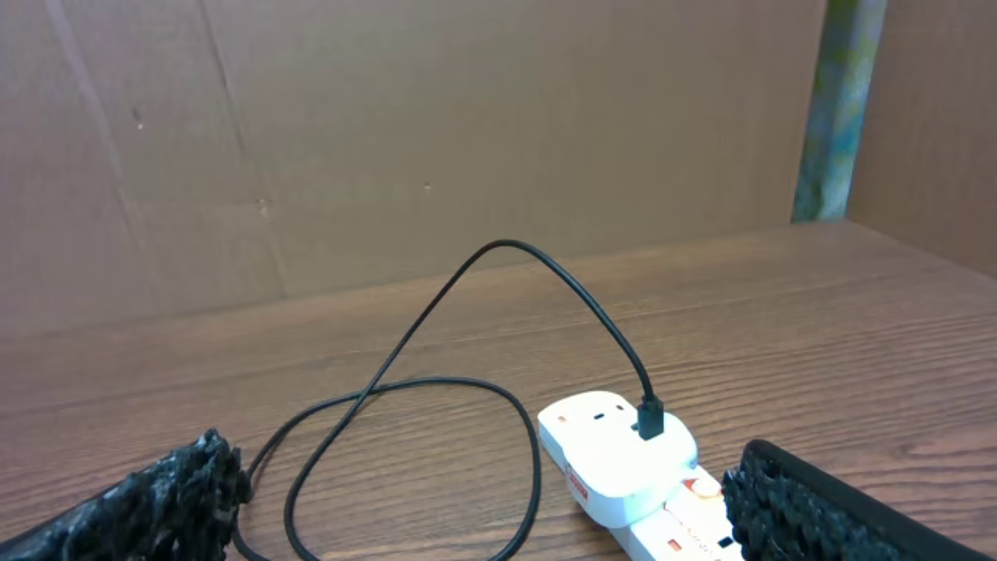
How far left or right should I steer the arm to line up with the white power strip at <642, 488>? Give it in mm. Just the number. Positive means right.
74
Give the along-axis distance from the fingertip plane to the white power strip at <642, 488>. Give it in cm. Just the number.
11.5
